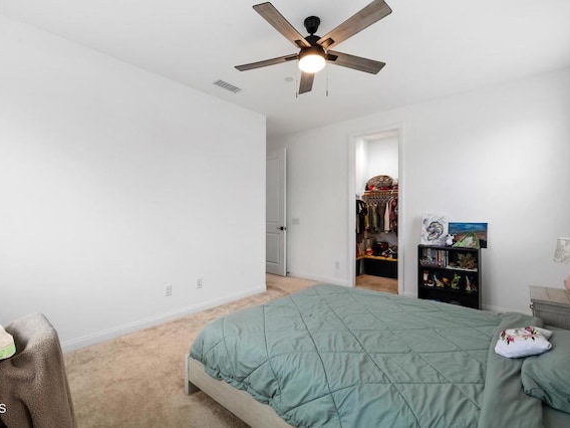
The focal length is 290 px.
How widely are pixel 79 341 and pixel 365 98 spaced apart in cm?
396

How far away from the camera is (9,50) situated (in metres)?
2.15

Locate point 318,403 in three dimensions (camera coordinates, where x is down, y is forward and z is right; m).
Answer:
(0.79, 1.20, 0.14)

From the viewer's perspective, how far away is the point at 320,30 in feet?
7.51

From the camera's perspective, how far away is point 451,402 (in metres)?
1.06

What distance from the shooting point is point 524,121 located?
124 inches

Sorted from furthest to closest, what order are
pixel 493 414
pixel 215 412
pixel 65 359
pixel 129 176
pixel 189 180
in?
1. pixel 189 180
2. pixel 129 176
3. pixel 65 359
4. pixel 215 412
5. pixel 493 414

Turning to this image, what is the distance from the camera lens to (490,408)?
0.97 meters

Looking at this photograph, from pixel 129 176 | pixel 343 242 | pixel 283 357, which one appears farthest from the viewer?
pixel 343 242

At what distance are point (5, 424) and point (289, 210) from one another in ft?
15.1

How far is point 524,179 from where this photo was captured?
3151 millimetres

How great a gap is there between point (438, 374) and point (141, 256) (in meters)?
2.70

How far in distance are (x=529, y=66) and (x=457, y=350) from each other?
3029 mm

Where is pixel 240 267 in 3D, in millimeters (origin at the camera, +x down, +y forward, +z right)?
(734, 3916, -611)

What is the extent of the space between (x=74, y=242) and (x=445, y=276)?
12.8 ft

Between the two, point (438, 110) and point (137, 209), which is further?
point (438, 110)

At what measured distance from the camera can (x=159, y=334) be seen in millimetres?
2782

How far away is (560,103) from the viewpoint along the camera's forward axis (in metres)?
2.96

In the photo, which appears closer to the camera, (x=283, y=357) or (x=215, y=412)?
(x=283, y=357)

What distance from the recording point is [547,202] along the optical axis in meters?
3.04

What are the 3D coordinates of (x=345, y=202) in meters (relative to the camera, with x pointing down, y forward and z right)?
(-0.18, 4.50, 0.95)

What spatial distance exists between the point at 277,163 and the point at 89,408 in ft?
13.6

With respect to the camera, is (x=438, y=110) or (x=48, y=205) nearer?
(x=48, y=205)
